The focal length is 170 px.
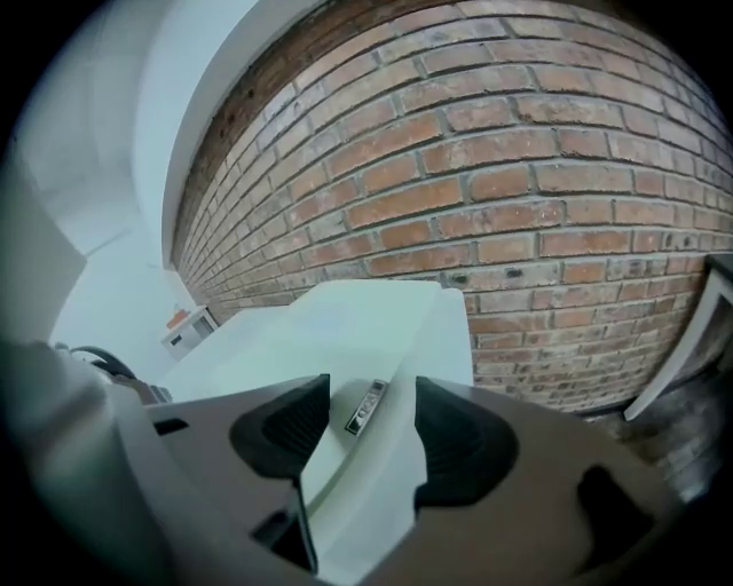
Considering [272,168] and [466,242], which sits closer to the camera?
[466,242]

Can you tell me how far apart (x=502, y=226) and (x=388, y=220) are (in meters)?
0.214

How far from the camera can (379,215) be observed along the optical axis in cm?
33.4

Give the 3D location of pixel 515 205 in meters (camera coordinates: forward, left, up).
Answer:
(0.224, -0.248, 0.149)

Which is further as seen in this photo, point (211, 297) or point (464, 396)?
point (211, 297)

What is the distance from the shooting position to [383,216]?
1.093 ft

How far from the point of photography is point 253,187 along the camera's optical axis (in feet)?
1.363

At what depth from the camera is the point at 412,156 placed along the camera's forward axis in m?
0.252

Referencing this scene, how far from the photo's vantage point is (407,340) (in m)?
0.129

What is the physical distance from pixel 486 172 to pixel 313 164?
34.6cm

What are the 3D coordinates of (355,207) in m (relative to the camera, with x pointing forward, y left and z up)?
(0.344, 0.031, 0.181)

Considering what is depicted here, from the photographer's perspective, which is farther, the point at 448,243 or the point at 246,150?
the point at 246,150

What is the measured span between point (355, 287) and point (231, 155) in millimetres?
638

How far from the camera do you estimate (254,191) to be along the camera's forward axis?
1.386ft

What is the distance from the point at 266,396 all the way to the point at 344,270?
399mm

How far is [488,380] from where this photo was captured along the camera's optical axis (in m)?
0.438

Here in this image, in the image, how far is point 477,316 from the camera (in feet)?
1.173

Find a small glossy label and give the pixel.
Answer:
(363, 408)
